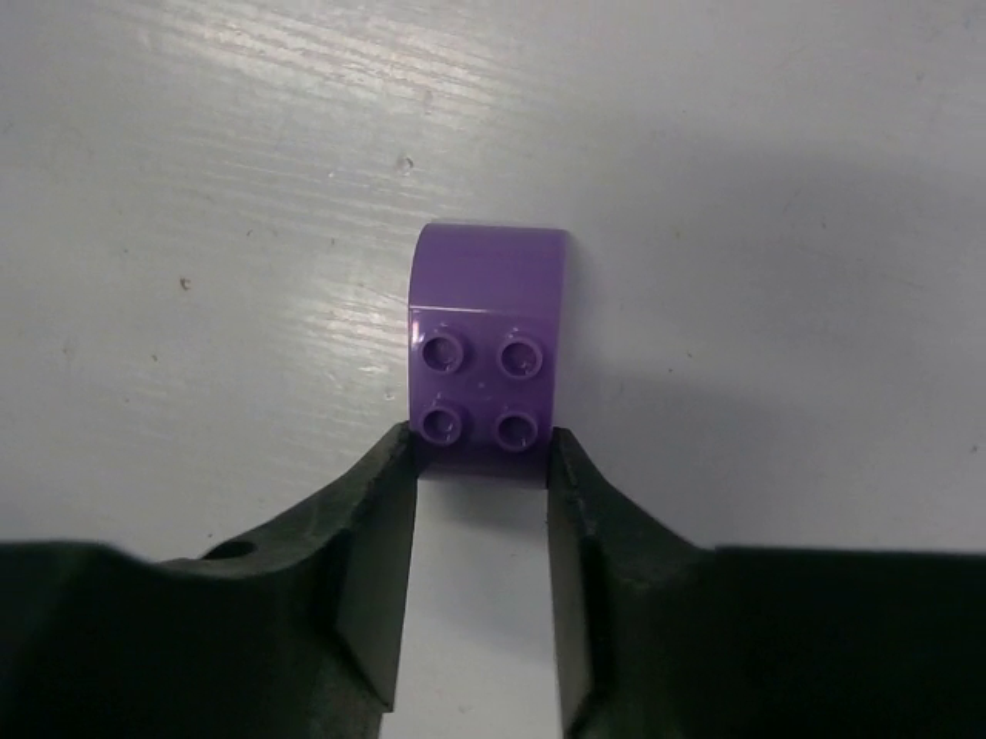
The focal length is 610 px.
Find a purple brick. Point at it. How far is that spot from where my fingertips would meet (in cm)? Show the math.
Where the fingertips would meet: pixel (483, 441), depth ≈ 14.9 cm
Purple brick: pixel (484, 304), depth ≈ 12.6 cm
Forward = object depth − fingertip depth = 12.6 − 14.9 = -2.3 cm
Right of the fingertips ≈ 0.1 cm
Down from the fingertips ≈ -3.1 cm
Distance = √(forward² + right² + down²) = √((-2.3)² + 0.1² + (-3.1)²) = 3.9 cm
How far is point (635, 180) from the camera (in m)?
0.132
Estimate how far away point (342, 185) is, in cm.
13.7
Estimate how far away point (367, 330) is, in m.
0.147
